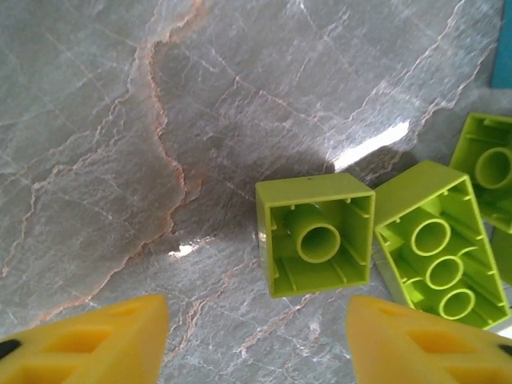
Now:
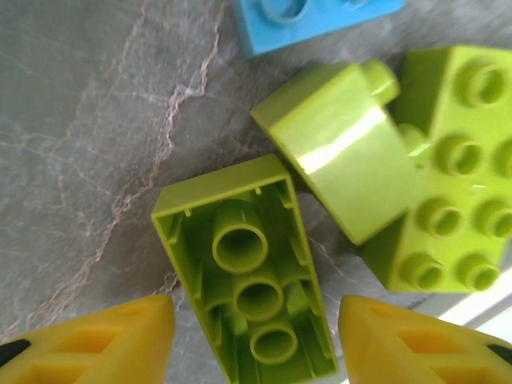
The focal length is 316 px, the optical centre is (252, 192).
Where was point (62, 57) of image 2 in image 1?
[373, 60]
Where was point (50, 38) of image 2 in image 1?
[371, 45]
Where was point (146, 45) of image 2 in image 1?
[431, 64]
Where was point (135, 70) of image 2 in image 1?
[416, 81]
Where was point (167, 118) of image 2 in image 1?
[422, 120]
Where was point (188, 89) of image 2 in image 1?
[444, 102]
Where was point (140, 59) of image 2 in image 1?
[422, 73]
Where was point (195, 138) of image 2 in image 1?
[433, 139]
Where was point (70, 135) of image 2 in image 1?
[352, 119]
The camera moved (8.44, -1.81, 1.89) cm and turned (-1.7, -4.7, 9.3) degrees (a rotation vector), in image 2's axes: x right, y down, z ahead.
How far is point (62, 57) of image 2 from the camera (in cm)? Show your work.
In image 1: (373, 60)
Lens distortion: small
Corrected for the turn = (373, 60) rotated by (1.7, 4.7, -9.3) degrees = (380, 23)
Shift in x = 380 - 62 = 318 px
Pixels from centre = 380 - 252 = 128 px
Depth = (focal length * move right - pixels from centre * move ahead) / shift = (316 * 8.44 - 128 * 1.89) / 318 = (2667.04 - 241.92) / 318 = 2425.12 / 318 = 7.6 cm
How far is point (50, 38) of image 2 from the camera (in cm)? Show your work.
In image 1: (371, 45)
Lens distortion: small
Corrected for the turn = (371, 45) rotated by (1.7, 4.7, -9.3) degrees = (376, 8)
Shift in x = 376 - 50 = 326 px
Pixels from centre = 376 - 252 = 124 px
Depth = (focal length * move right - pixels from centre * move ahead) / shift = (316 * 8.44 - 124 * 1.89) / 326 = (2667.04 - 234.36) / 326 = 2432.68 / 326 = 7.5 cm
